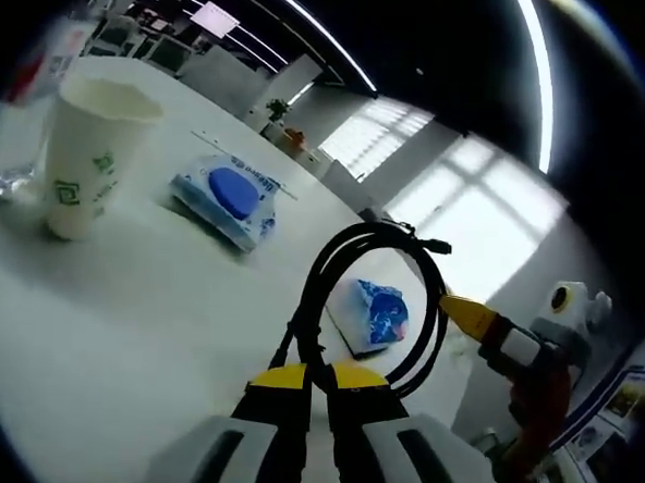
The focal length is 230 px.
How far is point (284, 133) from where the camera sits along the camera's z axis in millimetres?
3007

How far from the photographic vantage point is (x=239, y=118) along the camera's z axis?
1.08 meters

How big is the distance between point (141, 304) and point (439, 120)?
144.45 inches

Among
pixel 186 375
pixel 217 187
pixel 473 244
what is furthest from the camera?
pixel 473 244

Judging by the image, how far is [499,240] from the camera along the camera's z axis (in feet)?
5.73

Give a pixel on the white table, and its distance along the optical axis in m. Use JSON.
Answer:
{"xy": [144, 306], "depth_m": 0.097}

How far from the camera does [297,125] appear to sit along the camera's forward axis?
506.9 cm

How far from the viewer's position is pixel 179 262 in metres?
0.14

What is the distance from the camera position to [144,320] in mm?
92

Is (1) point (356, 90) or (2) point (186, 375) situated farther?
(1) point (356, 90)

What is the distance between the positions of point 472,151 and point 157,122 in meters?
3.02

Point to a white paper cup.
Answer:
(83, 155)

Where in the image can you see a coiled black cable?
[339, 260]

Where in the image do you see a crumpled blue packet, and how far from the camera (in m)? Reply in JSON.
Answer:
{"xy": [378, 312], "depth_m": 0.261}

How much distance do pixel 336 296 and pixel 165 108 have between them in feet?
1.51

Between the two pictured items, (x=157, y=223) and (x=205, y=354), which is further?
(x=157, y=223)

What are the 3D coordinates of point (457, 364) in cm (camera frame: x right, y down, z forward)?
(47.2, 42.3, 62.2)

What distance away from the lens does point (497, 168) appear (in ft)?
6.45

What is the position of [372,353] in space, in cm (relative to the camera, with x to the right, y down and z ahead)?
(6.2, 13.8, 26.0)

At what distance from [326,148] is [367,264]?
3976mm

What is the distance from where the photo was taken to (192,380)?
0.09 m
